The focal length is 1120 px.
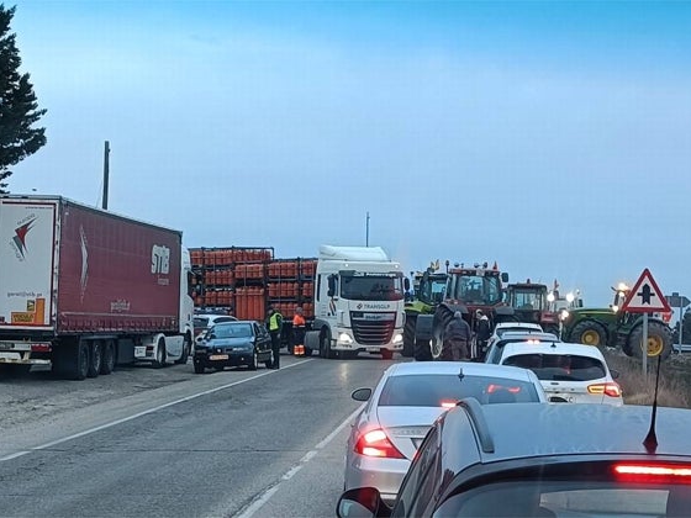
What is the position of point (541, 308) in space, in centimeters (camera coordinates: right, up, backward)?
(684, -175, -3928)

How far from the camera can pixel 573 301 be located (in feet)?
147

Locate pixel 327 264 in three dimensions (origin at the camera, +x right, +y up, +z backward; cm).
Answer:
(-62, -19, -3903)

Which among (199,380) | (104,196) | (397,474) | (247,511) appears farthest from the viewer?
(104,196)

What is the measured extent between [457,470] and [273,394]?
19908mm

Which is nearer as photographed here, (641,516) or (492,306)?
(641,516)

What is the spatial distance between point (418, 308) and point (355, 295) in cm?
371

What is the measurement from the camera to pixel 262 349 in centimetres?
3209

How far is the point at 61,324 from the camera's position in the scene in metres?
24.5

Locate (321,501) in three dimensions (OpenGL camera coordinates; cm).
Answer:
(-23, -229, -1059)

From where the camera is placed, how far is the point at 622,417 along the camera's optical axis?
406cm

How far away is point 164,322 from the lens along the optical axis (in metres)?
32.9

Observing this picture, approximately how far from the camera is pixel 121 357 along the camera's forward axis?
1183 inches

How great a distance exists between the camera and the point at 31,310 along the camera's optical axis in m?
24.2

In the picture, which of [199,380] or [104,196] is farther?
[104,196]

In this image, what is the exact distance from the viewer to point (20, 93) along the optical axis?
123 ft

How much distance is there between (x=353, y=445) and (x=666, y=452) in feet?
18.6

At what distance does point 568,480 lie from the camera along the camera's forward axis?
132 inches

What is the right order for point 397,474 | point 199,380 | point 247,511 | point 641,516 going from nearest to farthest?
1. point 641,516
2. point 397,474
3. point 247,511
4. point 199,380

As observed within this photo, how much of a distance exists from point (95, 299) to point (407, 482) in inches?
898

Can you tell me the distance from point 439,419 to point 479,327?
28005mm

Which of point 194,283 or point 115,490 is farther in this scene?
point 194,283

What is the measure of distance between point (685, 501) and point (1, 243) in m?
22.6
